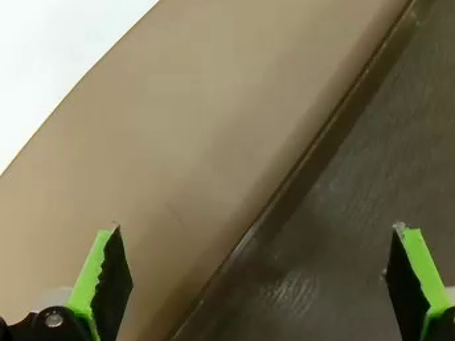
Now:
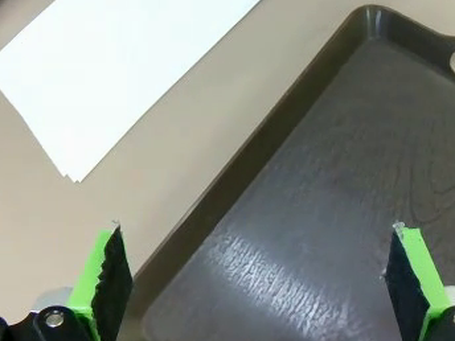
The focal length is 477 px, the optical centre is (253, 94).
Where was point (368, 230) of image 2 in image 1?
[454, 276]
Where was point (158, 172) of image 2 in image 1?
[124, 188]
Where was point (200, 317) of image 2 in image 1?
out of view
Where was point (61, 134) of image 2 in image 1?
out of view
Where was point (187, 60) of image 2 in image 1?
out of view
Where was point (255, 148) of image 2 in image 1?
[313, 163]
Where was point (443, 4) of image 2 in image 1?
out of view
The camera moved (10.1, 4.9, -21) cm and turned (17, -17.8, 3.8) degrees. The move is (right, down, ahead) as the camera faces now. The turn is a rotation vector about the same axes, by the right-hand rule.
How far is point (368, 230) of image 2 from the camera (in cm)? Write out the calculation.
In image 1: (454, 276)
Lens distortion: too large to triangulate
Depth by eye ≈ 37.3 cm
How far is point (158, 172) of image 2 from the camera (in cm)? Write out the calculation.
In image 1: (124, 188)
Lens distortion: too large to triangulate
Depth by eye ≈ 43.7 cm
